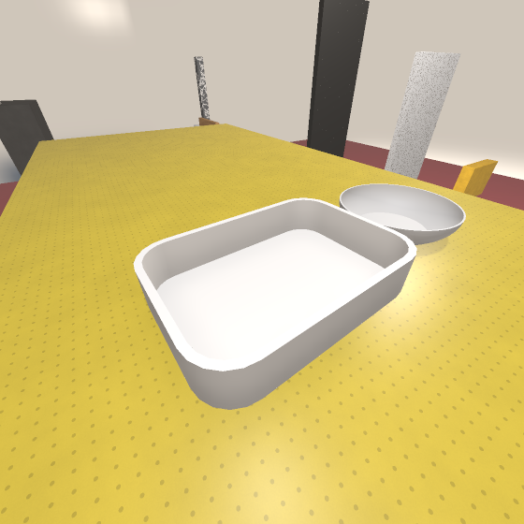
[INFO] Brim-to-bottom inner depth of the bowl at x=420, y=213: 4 centimeters
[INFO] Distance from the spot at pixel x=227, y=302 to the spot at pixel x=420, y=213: 35 centimeters
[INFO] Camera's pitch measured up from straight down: 54°
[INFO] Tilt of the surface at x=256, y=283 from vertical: 90°
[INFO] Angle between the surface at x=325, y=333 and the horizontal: 90°
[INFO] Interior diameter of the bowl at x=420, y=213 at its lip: 16 centimeters
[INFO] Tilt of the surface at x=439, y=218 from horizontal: 46°
